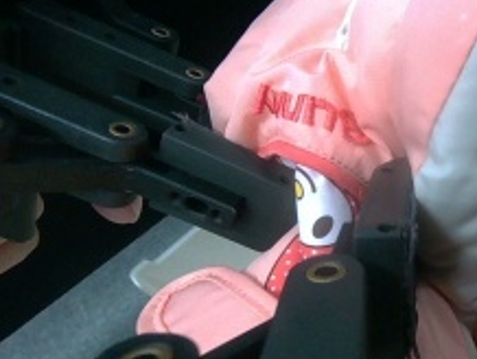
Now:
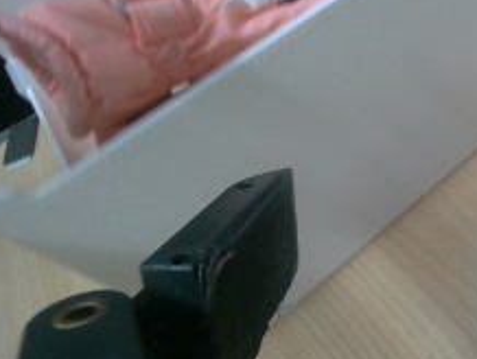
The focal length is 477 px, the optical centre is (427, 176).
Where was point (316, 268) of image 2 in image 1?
out of view
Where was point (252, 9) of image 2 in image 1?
hidden
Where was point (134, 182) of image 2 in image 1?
out of view
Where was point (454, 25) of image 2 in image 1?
out of view
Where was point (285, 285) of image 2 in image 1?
on the gripper
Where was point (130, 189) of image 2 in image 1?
out of view
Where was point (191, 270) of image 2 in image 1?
on the gripper
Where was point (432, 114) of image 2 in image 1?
out of view
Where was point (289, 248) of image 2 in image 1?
on the gripper
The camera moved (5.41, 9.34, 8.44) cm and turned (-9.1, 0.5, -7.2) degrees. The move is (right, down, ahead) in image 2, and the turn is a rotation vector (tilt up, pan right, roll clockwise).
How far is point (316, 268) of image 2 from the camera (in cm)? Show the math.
Same point in image 1: out of view, so can't triangulate
Depth ~ 24.5 cm
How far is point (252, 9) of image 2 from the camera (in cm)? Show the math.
Same point in image 1: hidden, so can't triangulate
Depth ~ 21.5 cm
